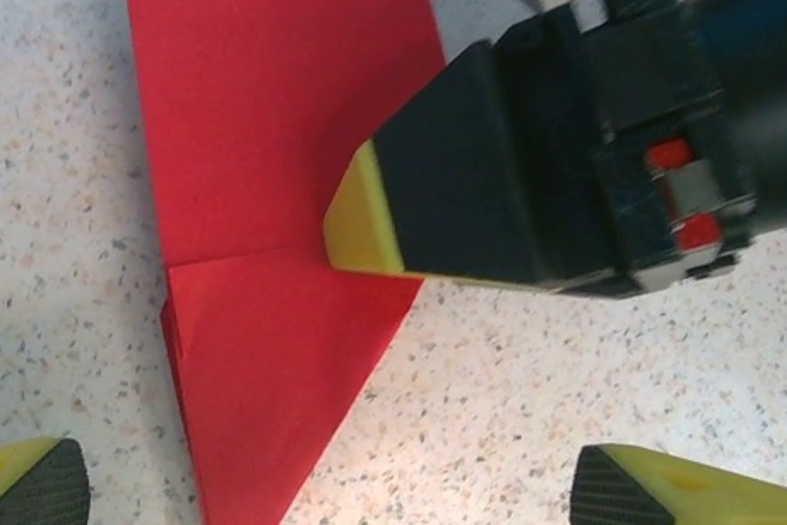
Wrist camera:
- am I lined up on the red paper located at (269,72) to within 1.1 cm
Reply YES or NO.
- NO
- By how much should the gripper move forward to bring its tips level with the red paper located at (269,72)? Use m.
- About 0.178 m, forward only.
